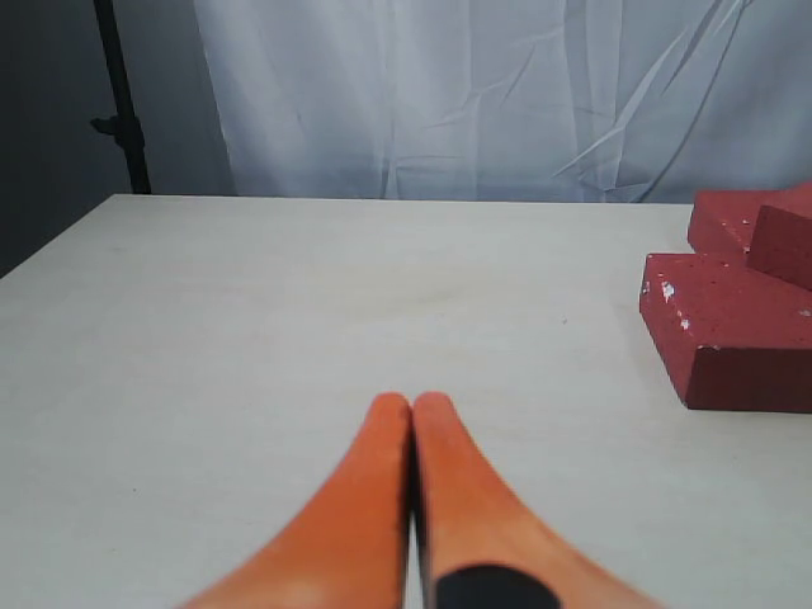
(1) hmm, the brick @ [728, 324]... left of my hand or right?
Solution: Right
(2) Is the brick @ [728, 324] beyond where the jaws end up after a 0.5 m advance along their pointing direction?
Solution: No
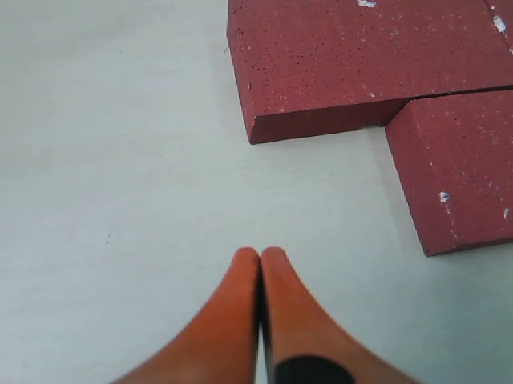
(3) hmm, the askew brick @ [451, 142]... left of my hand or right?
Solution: Right
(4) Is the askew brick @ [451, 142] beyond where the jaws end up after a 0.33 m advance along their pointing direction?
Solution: No
